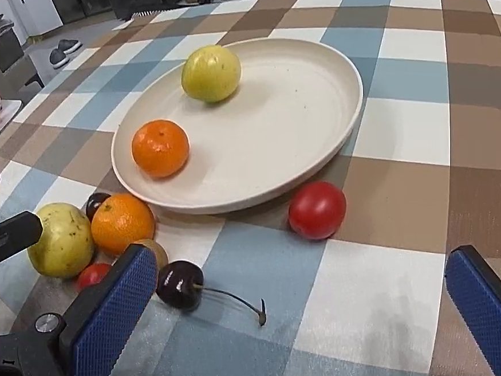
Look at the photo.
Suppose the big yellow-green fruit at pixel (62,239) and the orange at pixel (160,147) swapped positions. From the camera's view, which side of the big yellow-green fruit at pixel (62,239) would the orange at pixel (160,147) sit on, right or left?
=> Left.
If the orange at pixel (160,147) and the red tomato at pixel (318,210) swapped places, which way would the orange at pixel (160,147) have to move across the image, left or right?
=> Right.
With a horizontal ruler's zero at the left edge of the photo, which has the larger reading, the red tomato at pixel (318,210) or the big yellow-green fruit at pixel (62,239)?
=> The red tomato.
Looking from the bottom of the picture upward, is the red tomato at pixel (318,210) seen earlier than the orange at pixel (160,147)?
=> Yes.
